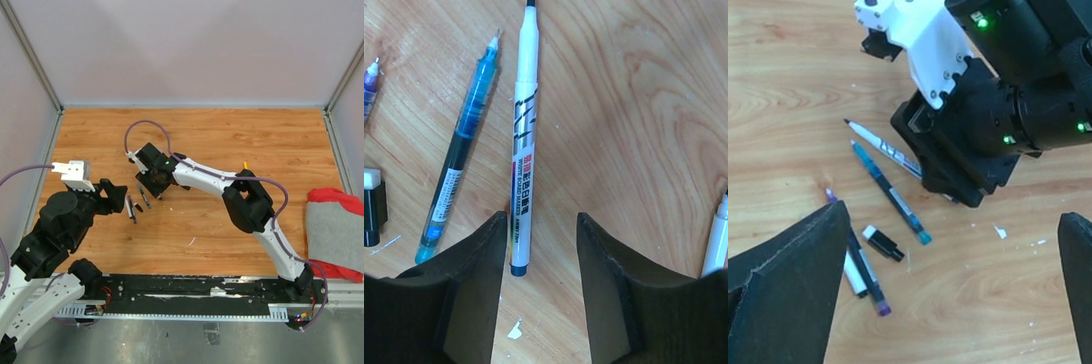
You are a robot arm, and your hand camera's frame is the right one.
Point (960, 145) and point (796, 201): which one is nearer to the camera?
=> point (960, 145)
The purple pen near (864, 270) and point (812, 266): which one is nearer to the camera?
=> point (812, 266)
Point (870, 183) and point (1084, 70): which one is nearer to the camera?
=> point (1084, 70)
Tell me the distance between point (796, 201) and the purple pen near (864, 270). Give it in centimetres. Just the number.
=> 8.6
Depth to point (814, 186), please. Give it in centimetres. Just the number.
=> 42.3
